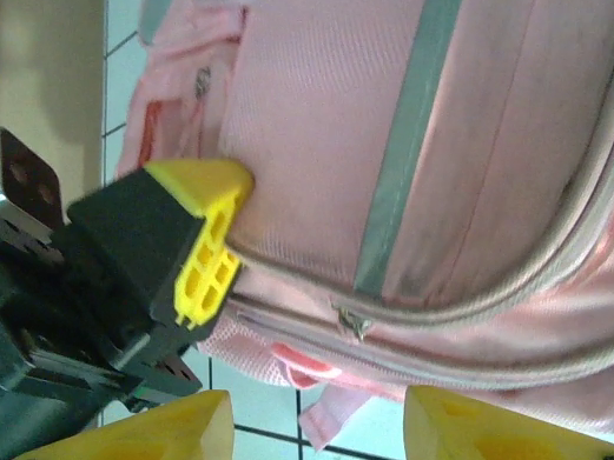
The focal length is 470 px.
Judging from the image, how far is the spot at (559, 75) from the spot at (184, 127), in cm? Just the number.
19.0
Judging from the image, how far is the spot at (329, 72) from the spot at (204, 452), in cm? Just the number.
14.2
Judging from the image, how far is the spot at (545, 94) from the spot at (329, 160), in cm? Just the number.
7.1
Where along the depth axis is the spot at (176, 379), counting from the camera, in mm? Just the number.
187
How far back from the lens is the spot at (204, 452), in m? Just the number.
0.072
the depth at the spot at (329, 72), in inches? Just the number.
6.9
